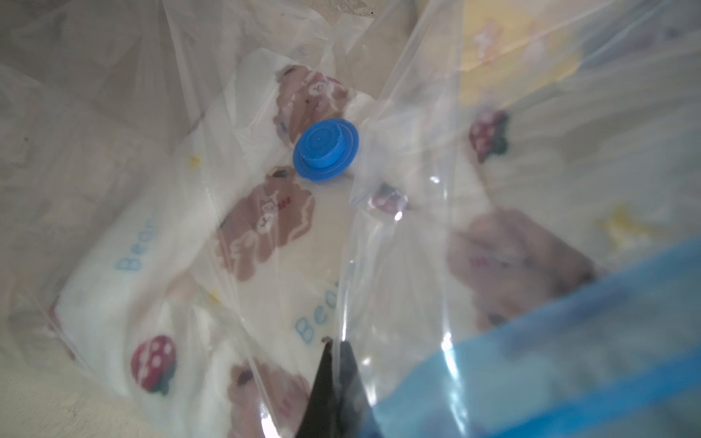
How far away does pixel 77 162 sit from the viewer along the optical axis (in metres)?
0.207

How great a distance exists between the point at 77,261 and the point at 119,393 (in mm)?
108

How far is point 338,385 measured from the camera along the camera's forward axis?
70 mm

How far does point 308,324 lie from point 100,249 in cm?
18.5

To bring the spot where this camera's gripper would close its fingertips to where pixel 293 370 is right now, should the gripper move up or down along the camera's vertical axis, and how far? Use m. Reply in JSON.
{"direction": "down", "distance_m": 0.066}

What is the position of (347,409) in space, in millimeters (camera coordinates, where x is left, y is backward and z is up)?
(-1, -64, -48)

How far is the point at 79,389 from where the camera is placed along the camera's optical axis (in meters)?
0.202

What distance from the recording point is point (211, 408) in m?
0.198

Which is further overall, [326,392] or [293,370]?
[293,370]

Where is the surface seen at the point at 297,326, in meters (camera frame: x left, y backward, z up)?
(0.040, -0.205, -0.088)

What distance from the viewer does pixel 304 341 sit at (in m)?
0.200

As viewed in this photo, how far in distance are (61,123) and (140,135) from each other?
54 millimetres

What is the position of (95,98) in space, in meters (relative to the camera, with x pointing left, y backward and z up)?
(0.219, -0.215, 0.096)

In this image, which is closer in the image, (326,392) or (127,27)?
(326,392)

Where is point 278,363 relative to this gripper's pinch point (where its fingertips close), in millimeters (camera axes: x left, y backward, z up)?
(54, -105, -64)

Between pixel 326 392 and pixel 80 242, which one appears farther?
pixel 80 242

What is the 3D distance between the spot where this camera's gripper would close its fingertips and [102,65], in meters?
0.304

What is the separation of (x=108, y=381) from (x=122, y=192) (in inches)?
5.95

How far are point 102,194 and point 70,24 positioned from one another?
14.2 cm

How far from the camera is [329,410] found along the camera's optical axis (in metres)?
0.063

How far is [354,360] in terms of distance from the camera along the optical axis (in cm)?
8.3

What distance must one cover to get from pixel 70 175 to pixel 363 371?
0.278 m

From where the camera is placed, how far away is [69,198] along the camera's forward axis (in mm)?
202

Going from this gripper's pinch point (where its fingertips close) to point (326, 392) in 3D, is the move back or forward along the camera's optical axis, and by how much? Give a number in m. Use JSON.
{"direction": "back", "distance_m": 0.027}

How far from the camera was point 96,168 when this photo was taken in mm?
211
